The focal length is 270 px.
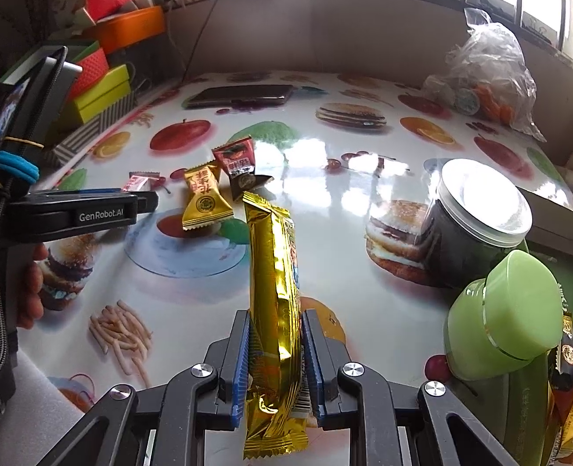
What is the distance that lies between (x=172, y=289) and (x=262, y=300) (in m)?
0.09

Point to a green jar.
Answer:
[507,313]

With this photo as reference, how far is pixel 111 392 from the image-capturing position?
58 mm

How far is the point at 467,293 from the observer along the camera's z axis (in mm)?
115

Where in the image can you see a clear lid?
[476,221]

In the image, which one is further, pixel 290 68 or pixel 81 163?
pixel 290 68

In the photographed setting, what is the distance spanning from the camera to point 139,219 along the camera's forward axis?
0.21 metres

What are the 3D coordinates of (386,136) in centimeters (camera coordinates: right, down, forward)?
(11.8, -11.5, 29.0)

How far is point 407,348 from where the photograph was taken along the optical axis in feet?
0.44

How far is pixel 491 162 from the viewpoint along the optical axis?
0.858 ft

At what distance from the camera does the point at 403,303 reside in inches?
6.02

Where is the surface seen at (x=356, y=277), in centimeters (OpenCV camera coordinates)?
(4.5, 2.8, 16.7)

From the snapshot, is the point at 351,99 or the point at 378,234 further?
the point at 351,99

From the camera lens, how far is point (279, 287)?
0.376 feet

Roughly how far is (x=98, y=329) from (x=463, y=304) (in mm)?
226

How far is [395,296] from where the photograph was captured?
0.16 m

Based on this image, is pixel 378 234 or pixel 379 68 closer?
pixel 378 234

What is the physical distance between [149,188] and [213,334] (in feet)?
0.54

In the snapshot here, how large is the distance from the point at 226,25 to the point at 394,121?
0.44 meters

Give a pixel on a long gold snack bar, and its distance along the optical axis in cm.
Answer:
[274,265], 12.1 cm
